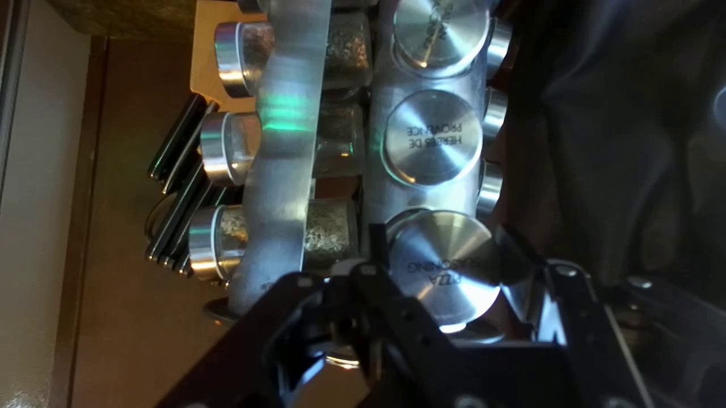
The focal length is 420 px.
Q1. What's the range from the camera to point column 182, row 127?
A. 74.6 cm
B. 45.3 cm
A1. B. 45.3 cm

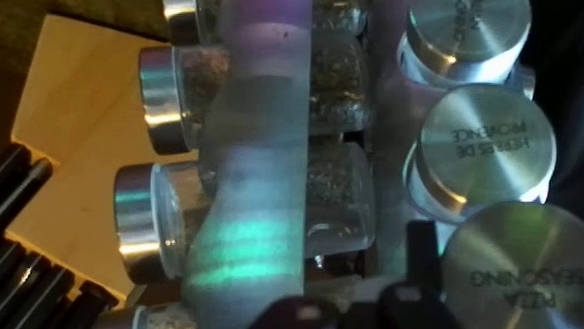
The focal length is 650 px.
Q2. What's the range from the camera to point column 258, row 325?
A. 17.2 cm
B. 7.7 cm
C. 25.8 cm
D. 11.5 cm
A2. D. 11.5 cm

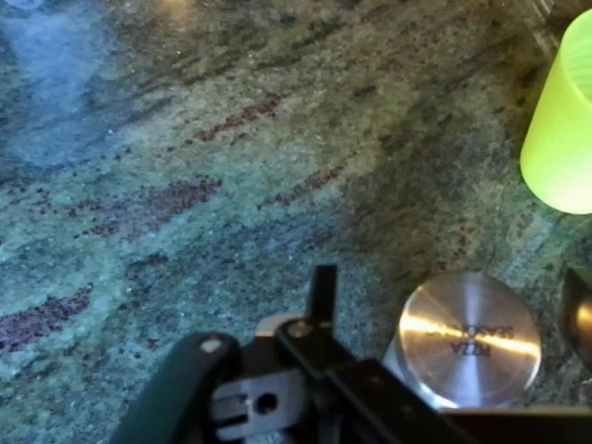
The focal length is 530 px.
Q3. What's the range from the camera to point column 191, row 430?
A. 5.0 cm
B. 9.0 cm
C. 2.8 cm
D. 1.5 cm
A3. B. 9.0 cm

